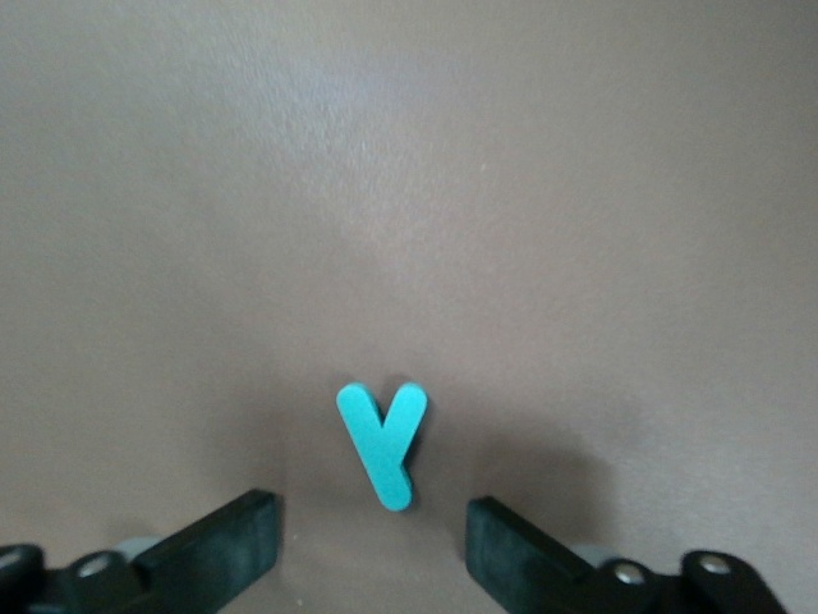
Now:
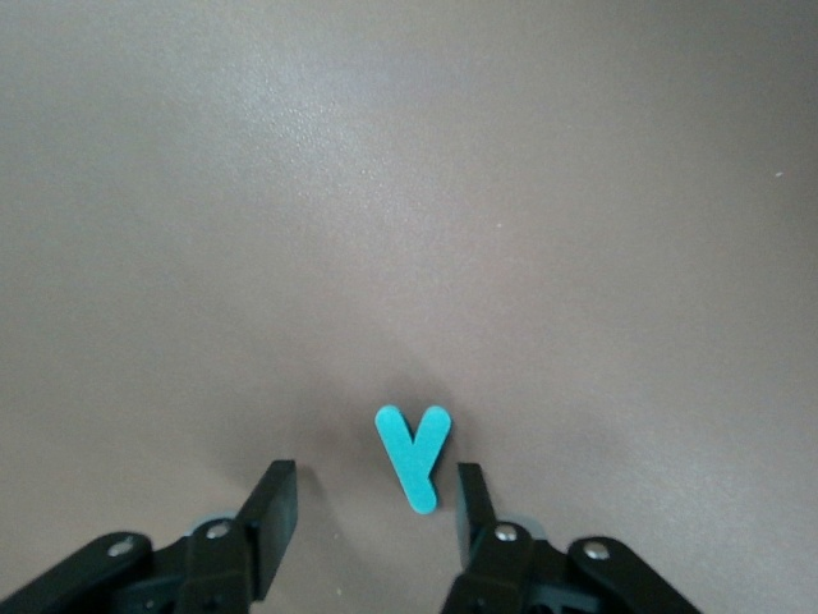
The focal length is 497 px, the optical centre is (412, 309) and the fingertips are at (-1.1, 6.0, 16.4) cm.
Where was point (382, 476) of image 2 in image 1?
[345, 466]
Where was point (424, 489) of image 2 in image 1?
[396, 480]
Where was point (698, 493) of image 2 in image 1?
[725, 483]
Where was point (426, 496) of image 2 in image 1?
[398, 489]
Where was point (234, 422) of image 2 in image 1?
[172, 406]
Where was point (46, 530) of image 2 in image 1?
out of view
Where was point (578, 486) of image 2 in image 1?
[580, 477]
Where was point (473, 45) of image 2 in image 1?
out of view
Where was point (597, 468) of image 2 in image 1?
[603, 455]
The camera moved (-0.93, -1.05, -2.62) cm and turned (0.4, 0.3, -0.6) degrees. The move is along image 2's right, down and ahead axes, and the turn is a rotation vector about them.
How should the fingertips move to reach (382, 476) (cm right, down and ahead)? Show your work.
In image 1: (345, 466)
Lens distortion: small
Corrected for the turn = (345, 466) rotated by (-0.4, -0.3, 0.6) degrees = (341, 469)
Parallax in x = 341 - 382 = -41 px
Pixels from centre = 341 - 412 = -71 px
Depth = (focal length * move right - pixels from centre * move ahead) / parallax = (497 * (-0.93) - (-71) * (-2.62)) / (-41) = (-462.21 - 186.02) / (-41) = -648.23 / (-41) = 15.8 cm
Right of the camera = (x - centre x) * depth / focal length = (382 - 412) * 15.8 / 497 = -1.0 cm
Down from the camera = (y - centre y) * depth / focal length = (476 - 309) * 15.8 / 497 = 5.3 cm
From the fingertips = (right, down, depth) - fingertips = (-1.0, 5.3, 15.8) - (-1.1, 6.0, 16.4) = (0.1, -0.7, -0.6) cm
Would closing now pinch that exact spot? yes
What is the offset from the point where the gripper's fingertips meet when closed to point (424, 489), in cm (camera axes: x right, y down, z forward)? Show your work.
In image 1: (396, 480)
Lens distortion: small
Corrected for the turn = (396, 480) rotated by (-0.4, -0.3, 0.6) degrees = (392, 484)
Parallax in x = 392 - 424 = -32 px
Pixels from centre = 392 - 412 = -20 px
Depth = (focal length * move right - pixels from centre * move ahead) / parallax = (497 * (-0.93) - (-20) * (-2.62)) / (-32) = (-462.21 - 52.4) / (-32) = -514.61 / (-32) = 16.1 cm
Right of the camera = (x - centre x) * depth / focal length = (424 - 412) * 16.1 / 497 = 0.4 cm
Down from the camera = (y - centre y) * depth / focal length = (489 - 309) * 16.1 / 497 = 5.8 cm
From the fingertips = (right, down, depth) - fingertips = (0.4, 5.8, 16.1) - (-1.1, 6.0, 16.4) = (1.5, -0.2, -0.3) cm
Would closing now pinch that exact spot? yes
